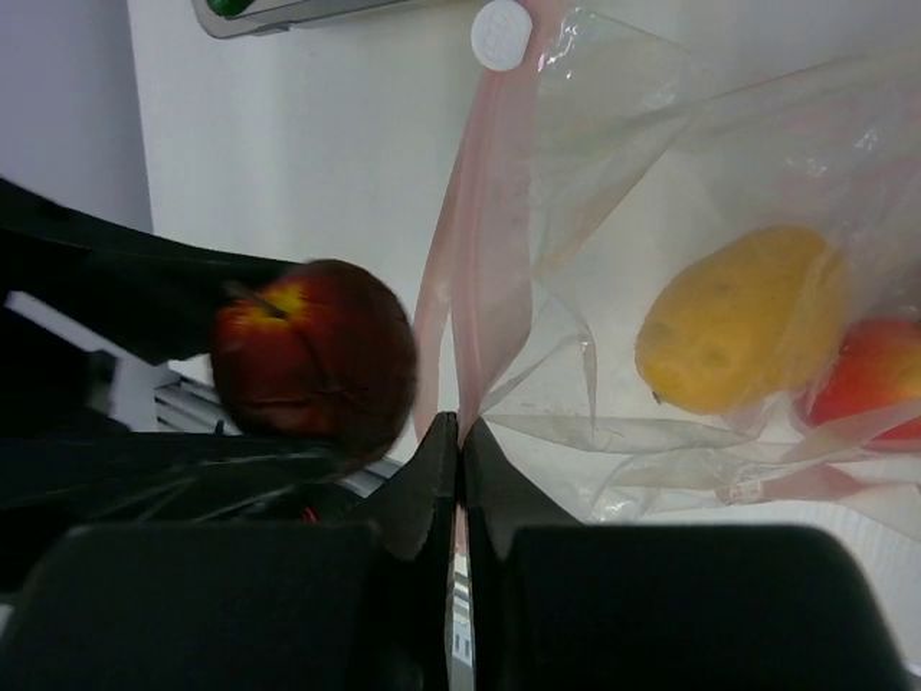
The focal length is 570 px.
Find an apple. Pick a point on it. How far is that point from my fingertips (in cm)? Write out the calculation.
Where the fingertips would meet: at (459, 425), depth ≈ 14.9 cm
Apple: at (311, 349), depth ≈ 15.2 cm
Ahead = object depth - fingertip depth = 15.2 - 14.9 = 0.3 cm
Right of the fingertips ≈ -4.0 cm
Down from the fingertips ≈ -2.0 cm
Total distance = √(ahead² + right² + down²) = √(0.3² + (-4.0)² + (-2.0)²) = 4.5 cm
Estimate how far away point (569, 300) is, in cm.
36.3
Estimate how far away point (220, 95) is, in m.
0.550
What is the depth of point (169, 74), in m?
0.597
